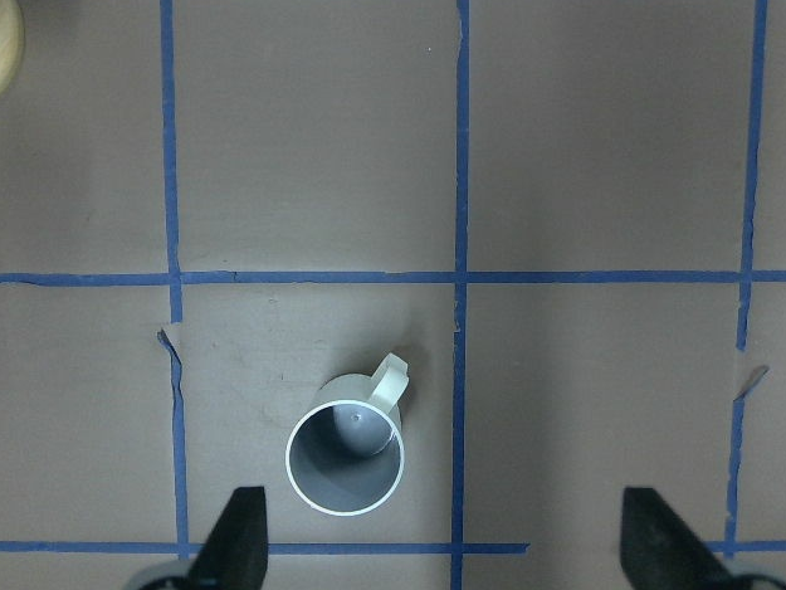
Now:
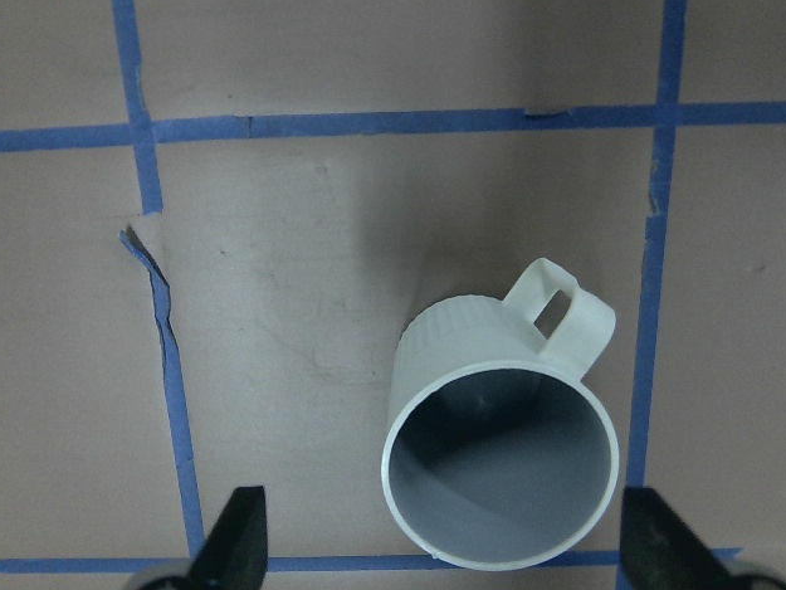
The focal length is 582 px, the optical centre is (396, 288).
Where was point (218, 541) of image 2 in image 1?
on the gripper
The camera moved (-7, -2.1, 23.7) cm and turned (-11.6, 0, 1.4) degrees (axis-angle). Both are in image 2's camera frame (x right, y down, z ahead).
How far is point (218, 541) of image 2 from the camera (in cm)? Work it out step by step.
Same point in image 1: it moves with the camera, so can't triangulate
Estimated depth ≈ 11.8 cm
